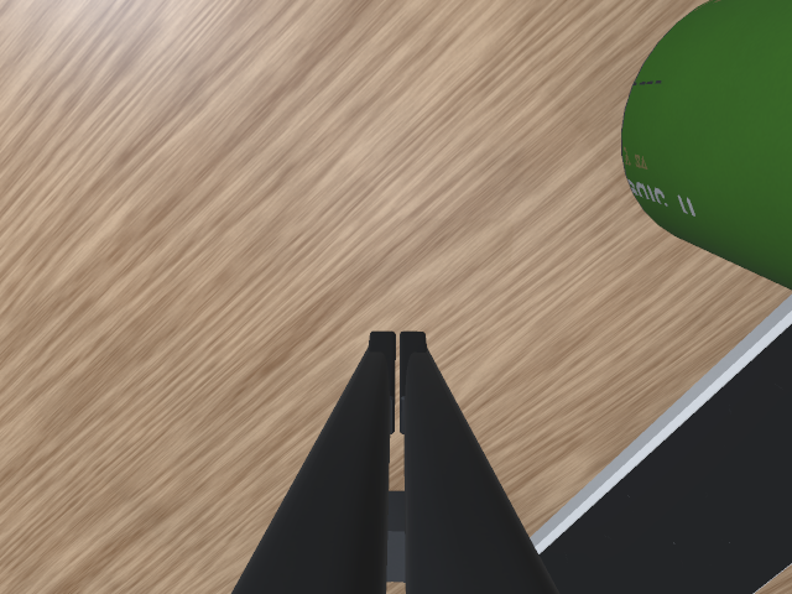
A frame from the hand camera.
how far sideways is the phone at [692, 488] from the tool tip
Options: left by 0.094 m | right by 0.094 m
right by 0.094 m
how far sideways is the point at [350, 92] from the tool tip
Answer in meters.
Left by 0.012 m
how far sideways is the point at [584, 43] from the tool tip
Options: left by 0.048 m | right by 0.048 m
right by 0.048 m
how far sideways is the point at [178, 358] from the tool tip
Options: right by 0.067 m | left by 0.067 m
left by 0.067 m
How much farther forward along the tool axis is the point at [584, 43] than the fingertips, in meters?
0.014 m
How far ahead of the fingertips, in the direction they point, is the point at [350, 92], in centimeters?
1.2 cm
